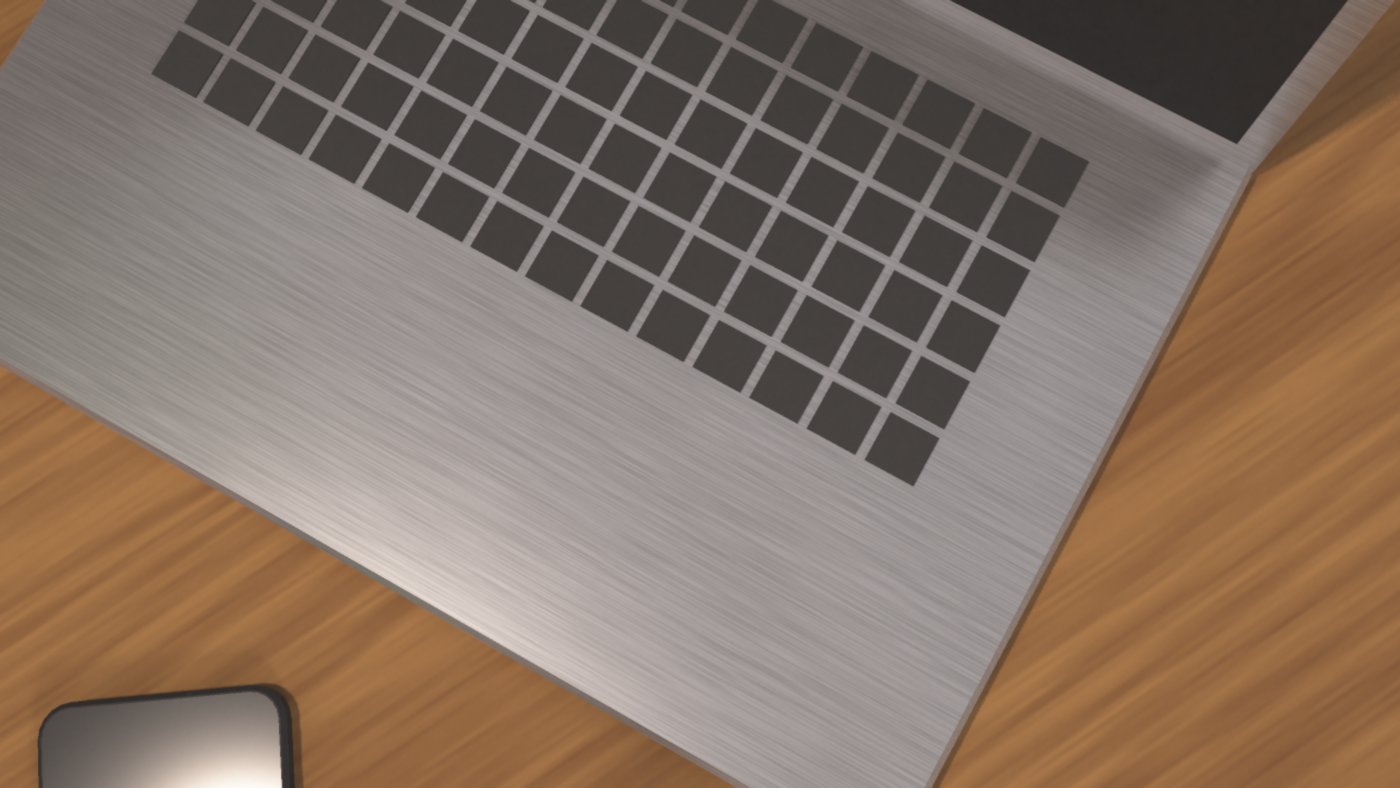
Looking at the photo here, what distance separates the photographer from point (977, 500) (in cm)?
49.2

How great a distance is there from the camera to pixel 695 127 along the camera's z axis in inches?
20.26

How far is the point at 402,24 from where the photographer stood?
524 mm

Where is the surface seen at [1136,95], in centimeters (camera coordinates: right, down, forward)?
(12.9, -8.8, 50.6)

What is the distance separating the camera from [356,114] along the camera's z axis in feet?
1.704

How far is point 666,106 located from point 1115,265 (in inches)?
5.57

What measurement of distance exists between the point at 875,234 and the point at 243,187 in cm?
19.1

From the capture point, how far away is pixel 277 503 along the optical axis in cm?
49.9

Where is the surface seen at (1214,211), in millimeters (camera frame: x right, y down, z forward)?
(152, -54, 505)

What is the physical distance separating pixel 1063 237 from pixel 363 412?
0.213 meters

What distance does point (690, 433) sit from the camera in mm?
498

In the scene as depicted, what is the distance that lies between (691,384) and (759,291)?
34 millimetres

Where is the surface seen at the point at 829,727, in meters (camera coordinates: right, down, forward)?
(0.036, 0.094, 0.482)

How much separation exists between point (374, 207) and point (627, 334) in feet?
0.283

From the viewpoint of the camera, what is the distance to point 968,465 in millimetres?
494

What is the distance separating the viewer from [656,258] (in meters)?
0.508

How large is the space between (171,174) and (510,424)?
0.130m

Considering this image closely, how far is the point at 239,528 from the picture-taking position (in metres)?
0.510
